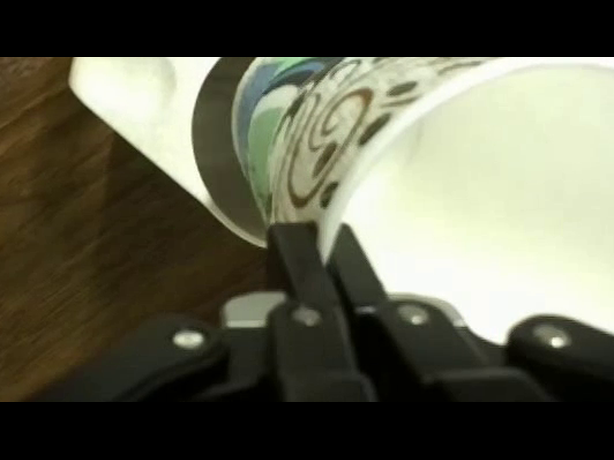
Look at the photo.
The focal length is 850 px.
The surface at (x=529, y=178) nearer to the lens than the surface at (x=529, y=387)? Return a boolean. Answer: False
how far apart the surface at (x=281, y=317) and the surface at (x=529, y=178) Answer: My estimate is 10.4 centimeters.
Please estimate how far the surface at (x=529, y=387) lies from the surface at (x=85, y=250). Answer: roughly 27.8 centimeters
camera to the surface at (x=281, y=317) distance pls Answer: Approximately 13.0 centimeters.
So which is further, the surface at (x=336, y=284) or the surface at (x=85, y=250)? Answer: I think the surface at (x=85, y=250).
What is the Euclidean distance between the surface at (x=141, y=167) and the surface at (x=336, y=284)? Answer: They're about 22.5 centimeters apart.
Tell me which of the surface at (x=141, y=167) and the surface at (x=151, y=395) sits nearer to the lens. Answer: The surface at (x=151, y=395) is closer.
